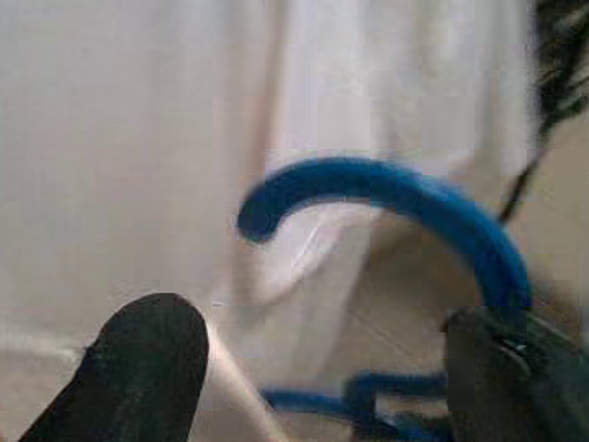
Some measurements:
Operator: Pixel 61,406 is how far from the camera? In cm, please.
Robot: 7.1
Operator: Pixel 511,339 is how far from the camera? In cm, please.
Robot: 8.2
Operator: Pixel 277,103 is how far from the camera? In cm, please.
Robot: 40.6
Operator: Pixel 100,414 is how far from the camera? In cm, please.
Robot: 6.7
